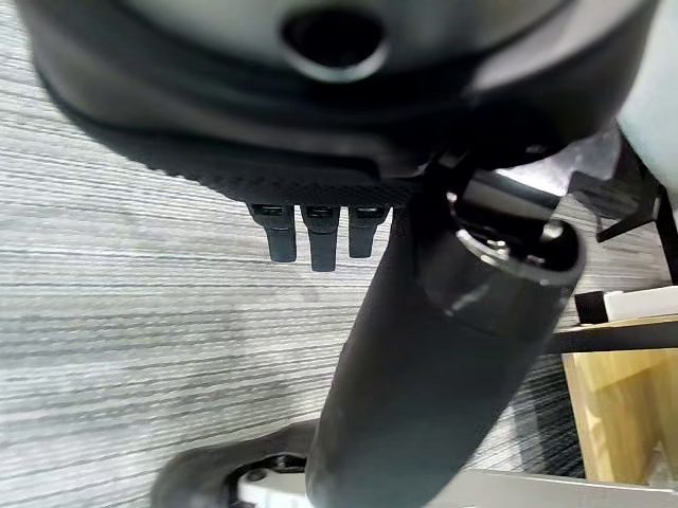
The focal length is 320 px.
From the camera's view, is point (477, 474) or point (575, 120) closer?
point (575, 120)

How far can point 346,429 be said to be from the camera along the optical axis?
71 mm

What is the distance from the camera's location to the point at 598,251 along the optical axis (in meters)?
0.671

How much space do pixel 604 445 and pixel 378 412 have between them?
17.39 inches

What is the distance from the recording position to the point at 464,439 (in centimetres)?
6.4

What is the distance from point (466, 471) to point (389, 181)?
7.94 inches

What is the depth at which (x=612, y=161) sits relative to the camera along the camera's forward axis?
62mm

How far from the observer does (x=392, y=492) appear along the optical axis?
75mm

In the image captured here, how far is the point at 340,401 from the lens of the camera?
0.073 meters

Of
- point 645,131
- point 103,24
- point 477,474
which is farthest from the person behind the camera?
point 645,131

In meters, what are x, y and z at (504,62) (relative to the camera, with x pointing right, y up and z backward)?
(0.021, 0.029, -0.045)

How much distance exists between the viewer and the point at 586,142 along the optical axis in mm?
56

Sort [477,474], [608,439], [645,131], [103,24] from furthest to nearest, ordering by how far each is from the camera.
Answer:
[645,131]
[608,439]
[477,474]
[103,24]

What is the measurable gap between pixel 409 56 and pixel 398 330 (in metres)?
0.042

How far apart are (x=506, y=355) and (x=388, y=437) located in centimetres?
3.0

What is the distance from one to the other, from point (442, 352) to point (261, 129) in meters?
0.047

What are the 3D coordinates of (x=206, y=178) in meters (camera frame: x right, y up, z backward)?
(-0.030, 0.018, -0.064)

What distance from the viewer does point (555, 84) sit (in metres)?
0.046

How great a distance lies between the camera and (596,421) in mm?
364

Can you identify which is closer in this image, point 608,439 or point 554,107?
point 554,107

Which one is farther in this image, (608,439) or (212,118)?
(608,439)

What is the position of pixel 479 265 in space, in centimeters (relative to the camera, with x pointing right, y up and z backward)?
(1.8, 0.1, -4.7)

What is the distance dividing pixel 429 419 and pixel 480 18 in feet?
0.207
